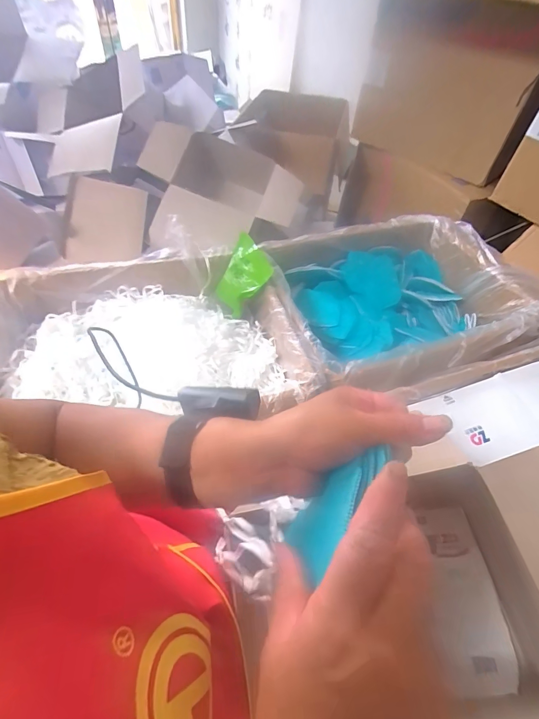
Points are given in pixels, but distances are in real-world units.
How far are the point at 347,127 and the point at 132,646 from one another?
1637 mm

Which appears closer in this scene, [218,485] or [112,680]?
[112,680]

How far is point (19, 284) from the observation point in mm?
735

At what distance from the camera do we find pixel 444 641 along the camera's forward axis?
0.42 meters

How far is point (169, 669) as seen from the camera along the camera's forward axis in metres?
0.19

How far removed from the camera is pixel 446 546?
461 mm

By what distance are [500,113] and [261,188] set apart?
2.644 feet

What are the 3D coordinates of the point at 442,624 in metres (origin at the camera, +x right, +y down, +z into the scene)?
(0.210, 0.322, 0.430)

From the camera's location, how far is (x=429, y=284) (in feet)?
3.28

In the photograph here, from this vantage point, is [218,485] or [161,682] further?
[218,485]

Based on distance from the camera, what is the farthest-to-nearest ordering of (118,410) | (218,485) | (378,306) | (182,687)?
(378,306), (118,410), (218,485), (182,687)

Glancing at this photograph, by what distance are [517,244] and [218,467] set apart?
1231 mm

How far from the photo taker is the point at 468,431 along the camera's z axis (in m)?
0.59

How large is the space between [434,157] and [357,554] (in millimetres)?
1640

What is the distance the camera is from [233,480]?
0.25 metres

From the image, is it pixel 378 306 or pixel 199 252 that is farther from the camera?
pixel 378 306

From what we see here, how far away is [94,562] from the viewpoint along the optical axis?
193mm

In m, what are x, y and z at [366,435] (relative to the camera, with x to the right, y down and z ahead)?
(0.065, 0.051, 0.236)

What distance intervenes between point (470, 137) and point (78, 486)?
1.61 m

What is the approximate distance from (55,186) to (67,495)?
1.28 metres

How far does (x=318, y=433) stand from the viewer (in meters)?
0.24

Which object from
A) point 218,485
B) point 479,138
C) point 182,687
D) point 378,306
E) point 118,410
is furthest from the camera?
point 479,138

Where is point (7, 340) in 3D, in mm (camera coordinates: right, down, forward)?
(-563, -41, 759)
